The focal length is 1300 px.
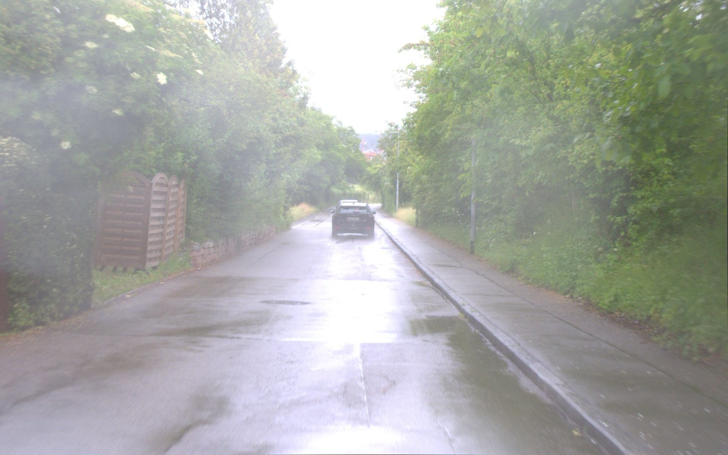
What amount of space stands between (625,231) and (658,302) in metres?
4.48

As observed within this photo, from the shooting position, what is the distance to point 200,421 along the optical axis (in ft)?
30.0

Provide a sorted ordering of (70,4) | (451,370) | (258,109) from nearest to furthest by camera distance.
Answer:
(451,370) < (70,4) < (258,109)

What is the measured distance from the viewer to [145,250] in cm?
2420

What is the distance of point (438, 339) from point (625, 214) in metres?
5.17

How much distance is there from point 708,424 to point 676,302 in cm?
626

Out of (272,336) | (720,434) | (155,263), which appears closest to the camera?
(720,434)

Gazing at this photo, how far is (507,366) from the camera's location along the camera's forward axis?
12.4m

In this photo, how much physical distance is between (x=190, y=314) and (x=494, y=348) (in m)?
4.53

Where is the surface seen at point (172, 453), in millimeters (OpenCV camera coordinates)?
(-1152, 1392, 7903)

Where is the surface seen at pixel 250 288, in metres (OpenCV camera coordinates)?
(-1.86, 1.09, 21.64)

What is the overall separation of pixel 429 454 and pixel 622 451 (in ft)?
3.84

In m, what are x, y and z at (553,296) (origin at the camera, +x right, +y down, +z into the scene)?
(2.89, 1.10, 19.52)

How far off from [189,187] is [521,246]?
7177 mm

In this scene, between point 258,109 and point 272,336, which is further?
point 258,109

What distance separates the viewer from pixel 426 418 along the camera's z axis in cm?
929

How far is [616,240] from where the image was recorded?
19200 mm

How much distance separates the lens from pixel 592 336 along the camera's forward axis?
545 inches

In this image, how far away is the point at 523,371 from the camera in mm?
12008

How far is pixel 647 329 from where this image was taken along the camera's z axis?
47.9ft

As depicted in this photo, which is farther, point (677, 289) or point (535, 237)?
point (535, 237)

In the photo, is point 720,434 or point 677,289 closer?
point 720,434

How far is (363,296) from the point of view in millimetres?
20806
